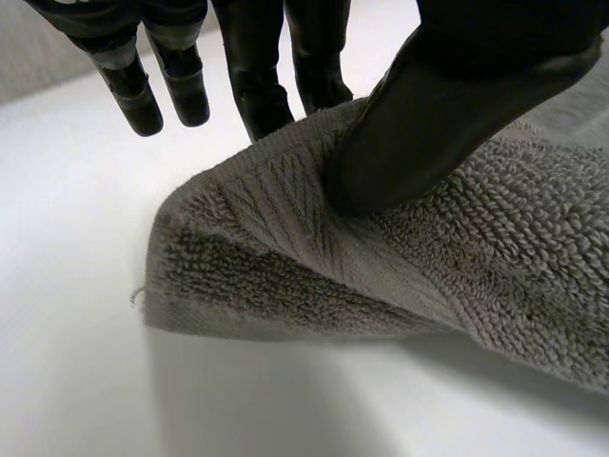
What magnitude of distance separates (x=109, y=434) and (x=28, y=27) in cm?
57.1

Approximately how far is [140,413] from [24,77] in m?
0.56

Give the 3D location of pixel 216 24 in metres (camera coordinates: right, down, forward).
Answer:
(-0.145, -0.337, 0.603)

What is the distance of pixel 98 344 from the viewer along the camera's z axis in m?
0.23

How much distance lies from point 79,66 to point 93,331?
0.49 metres

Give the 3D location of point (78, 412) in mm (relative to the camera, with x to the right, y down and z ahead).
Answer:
(-126, 101, 206)

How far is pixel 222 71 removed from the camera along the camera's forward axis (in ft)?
1.57

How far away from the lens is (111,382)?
21.5cm

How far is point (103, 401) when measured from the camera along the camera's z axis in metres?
0.21

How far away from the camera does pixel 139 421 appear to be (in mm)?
198

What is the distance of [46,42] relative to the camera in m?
0.53

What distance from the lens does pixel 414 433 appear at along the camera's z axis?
0.566 ft

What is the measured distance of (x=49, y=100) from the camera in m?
0.50

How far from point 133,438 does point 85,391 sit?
0.04 metres

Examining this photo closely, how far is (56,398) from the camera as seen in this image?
213mm

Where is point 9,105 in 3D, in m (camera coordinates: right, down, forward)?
(-0.412, -0.176, 0.515)
